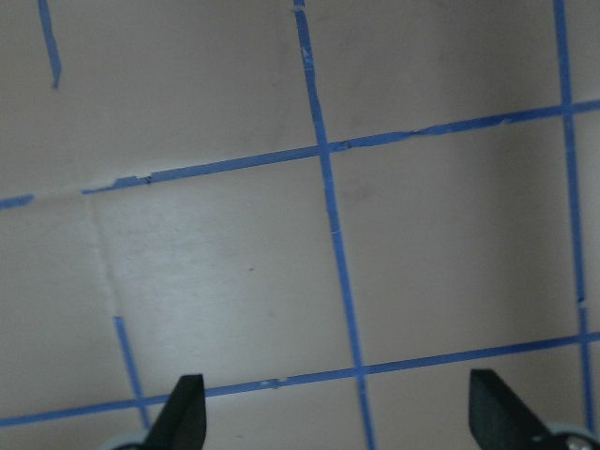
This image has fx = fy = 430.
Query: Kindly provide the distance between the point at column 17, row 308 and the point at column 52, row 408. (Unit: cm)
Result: 12 centimetres.
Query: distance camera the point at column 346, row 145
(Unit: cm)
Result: 43 centimetres.
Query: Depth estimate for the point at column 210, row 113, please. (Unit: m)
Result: 0.43 metres.
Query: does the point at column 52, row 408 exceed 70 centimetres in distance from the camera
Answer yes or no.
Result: No.
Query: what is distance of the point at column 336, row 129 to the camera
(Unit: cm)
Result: 42 centimetres.
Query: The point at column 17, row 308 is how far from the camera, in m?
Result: 0.47 metres.
